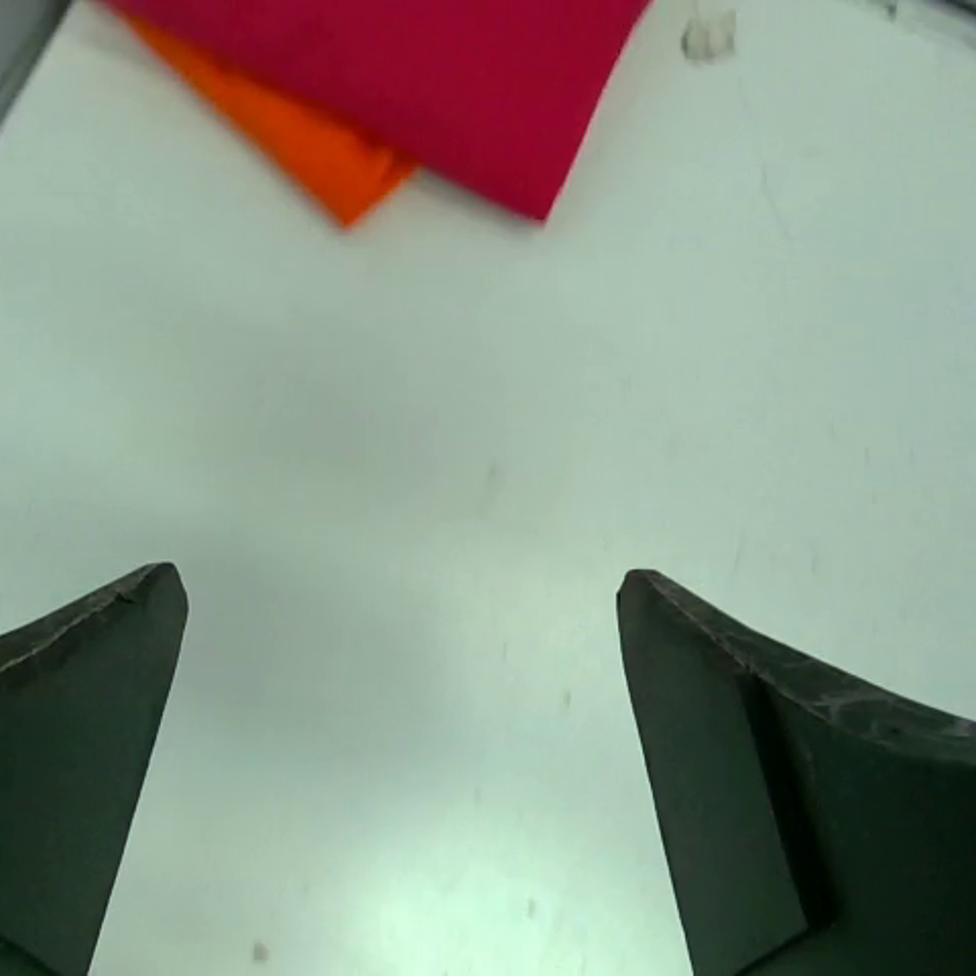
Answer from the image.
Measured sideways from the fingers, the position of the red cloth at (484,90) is 0.028m right.
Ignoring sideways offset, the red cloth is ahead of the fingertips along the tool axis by 0.255m.
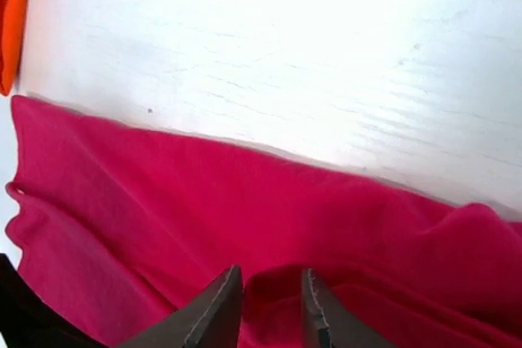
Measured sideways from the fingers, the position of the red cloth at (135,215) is 0.094m left.
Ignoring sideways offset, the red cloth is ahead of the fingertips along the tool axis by 0.104m.
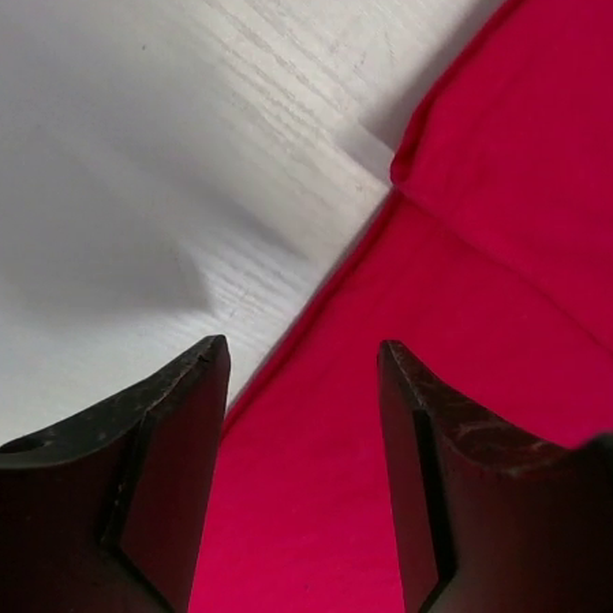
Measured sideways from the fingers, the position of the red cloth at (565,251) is 0.094m right.
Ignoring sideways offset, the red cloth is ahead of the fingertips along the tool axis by 0.053m.
